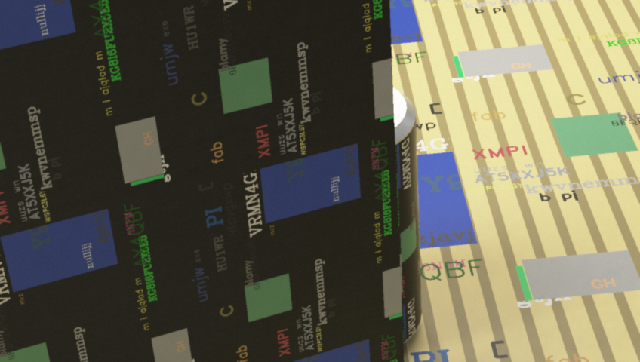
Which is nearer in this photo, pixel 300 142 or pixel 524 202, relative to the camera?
pixel 300 142

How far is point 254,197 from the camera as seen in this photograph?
52.5 centimetres

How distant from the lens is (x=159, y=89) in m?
0.486

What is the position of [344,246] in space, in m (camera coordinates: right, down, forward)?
(0.010, 0.025, 0.552)

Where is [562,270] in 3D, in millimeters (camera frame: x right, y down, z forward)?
(123, 45, 721)

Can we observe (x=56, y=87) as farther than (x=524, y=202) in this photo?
No

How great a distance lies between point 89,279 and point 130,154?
0.053 metres

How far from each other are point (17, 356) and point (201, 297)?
2.80 inches

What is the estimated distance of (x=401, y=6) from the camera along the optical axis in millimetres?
969

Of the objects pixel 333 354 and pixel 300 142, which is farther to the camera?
pixel 333 354

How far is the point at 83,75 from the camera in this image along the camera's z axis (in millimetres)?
473

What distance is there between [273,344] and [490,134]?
0.303 metres

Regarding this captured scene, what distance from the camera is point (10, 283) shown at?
506mm

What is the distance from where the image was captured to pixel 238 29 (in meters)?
0.485

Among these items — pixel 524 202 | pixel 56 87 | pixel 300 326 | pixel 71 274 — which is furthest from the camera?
pixel 524 202

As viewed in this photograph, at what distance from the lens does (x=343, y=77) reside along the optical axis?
51.1cm

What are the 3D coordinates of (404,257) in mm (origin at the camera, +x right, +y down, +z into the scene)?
(39, 35, 650)

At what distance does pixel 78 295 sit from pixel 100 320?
0.015 metres

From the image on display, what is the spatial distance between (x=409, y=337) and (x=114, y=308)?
194 mm

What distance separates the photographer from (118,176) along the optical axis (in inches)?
19.63

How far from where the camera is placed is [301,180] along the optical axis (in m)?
0.529

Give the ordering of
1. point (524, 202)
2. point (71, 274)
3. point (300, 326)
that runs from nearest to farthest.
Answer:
point (71, 274) < point (300, 326) < point (524, 202)

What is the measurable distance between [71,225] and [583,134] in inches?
15.88
